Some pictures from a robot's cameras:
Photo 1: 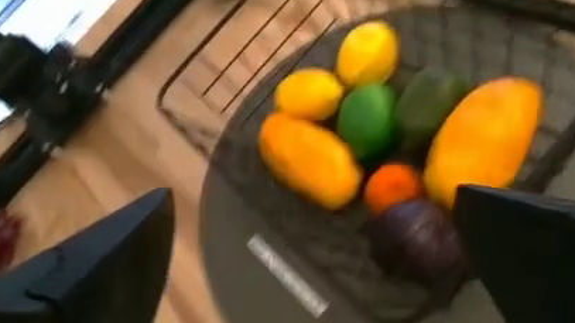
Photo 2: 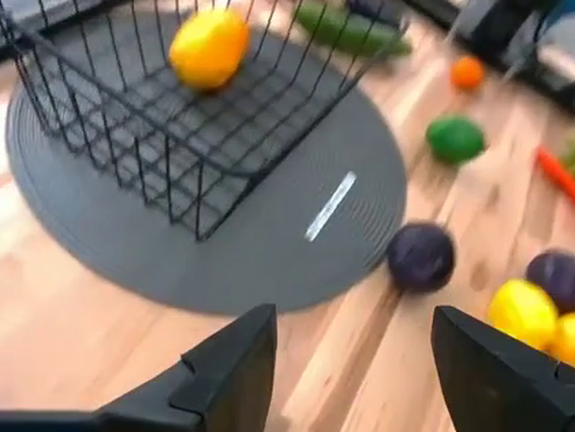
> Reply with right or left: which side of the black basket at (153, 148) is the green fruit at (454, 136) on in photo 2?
right
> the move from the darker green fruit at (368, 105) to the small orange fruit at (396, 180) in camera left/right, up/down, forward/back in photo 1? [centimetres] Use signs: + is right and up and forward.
[1.5, -6.0, -3.4]
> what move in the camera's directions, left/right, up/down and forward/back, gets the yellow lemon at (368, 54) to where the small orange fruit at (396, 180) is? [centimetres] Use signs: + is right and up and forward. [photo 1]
[0.9, -10.8, -6.2]
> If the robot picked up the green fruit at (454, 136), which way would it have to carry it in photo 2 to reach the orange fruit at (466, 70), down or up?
up
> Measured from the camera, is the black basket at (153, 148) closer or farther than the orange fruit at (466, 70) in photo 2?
closer
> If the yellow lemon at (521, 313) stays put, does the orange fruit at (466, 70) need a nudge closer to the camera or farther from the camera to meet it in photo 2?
closer
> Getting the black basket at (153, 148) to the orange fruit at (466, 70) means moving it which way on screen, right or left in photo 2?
right
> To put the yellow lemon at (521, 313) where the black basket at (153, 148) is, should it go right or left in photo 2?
left
